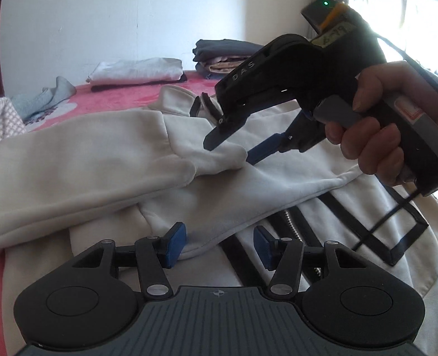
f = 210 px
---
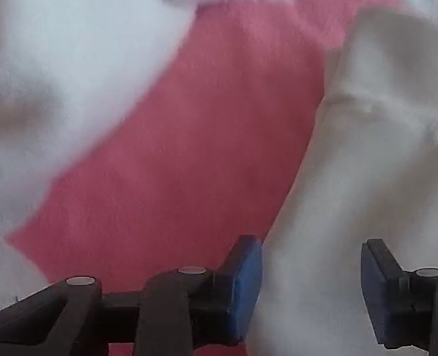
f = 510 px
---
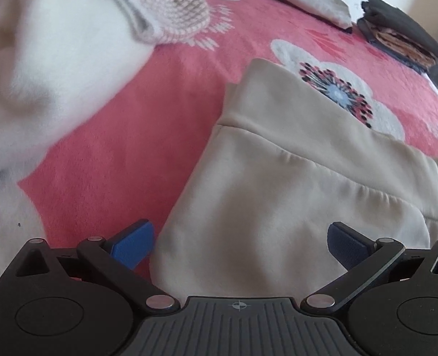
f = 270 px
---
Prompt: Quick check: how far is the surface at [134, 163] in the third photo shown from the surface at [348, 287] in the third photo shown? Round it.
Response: 16 cm

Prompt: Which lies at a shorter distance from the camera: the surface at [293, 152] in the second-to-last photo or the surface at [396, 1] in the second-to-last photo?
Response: the surface at [293, 152] in the second-to-last photo

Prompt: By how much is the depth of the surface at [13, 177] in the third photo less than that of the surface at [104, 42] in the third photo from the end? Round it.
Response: 90 cm

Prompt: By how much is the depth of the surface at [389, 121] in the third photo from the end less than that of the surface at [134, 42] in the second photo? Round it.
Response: 15 cm

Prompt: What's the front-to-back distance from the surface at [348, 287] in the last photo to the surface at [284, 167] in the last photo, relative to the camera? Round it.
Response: 13 cm

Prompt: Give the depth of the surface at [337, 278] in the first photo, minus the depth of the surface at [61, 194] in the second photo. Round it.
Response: -17 cm

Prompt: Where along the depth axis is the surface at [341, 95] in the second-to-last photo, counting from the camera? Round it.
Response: 25 cm

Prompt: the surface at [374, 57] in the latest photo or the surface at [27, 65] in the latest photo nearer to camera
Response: the surface at [27, 65] in the latest photo

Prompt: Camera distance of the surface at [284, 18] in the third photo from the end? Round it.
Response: 127 cm

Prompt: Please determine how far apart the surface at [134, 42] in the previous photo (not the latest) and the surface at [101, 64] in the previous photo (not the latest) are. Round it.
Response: 3 cm

